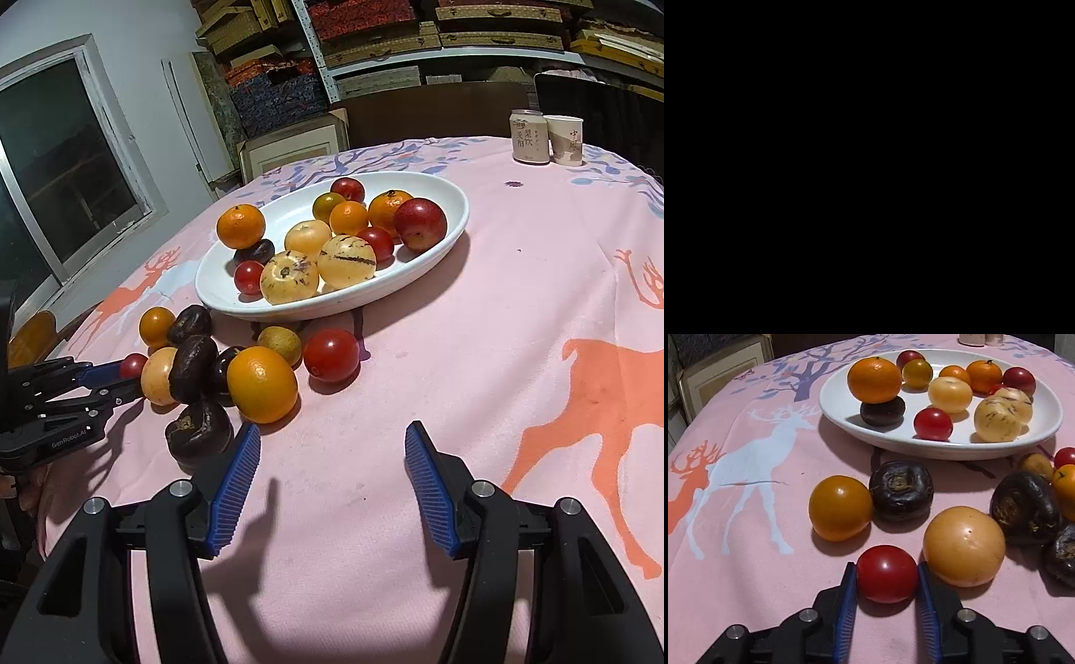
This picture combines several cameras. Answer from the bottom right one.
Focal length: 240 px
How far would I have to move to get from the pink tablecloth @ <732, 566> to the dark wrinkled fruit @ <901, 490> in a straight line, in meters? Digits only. 0.123
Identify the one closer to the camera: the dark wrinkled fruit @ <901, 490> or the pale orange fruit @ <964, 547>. pale orange fruit
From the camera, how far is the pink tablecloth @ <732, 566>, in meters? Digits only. 0.140
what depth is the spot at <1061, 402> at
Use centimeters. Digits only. 24.6
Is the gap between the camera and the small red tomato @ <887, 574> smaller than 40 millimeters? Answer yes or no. No
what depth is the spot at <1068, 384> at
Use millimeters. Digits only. 287
